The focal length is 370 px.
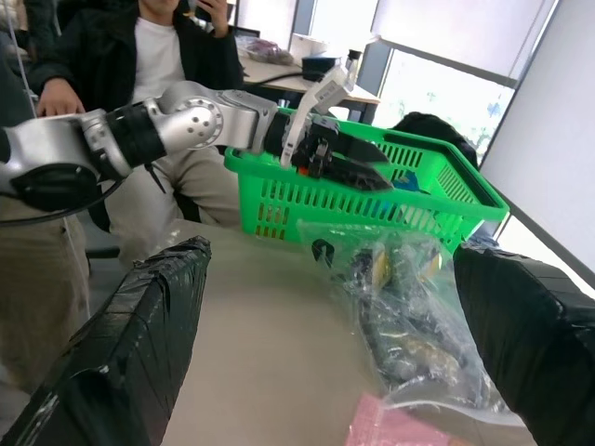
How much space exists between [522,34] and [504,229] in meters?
0.561

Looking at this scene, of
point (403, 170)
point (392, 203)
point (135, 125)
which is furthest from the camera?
point (403, 170)

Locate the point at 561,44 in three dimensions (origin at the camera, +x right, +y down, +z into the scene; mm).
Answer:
(627, -424, 855)

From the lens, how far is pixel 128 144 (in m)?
0.358

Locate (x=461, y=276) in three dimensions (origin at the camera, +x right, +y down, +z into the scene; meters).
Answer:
(0.044, 0.014, 0.097)

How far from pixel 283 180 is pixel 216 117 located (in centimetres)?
12.7

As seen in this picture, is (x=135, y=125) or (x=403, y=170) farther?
(x=403, y=170)

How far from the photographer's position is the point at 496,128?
1004mm

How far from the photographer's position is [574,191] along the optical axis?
756 mm

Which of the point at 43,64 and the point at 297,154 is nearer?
the point at 297,154

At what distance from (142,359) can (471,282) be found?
7.7 cm

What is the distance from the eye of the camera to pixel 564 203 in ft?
2.533

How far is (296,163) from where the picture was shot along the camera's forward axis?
0.431m

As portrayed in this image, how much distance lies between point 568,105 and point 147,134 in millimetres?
895

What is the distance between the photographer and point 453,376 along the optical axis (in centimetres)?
30.4

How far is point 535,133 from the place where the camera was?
2.884 ft

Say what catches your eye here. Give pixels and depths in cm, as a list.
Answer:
- seated person (149, 57): 117.6 cm

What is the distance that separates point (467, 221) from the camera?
48.0cm
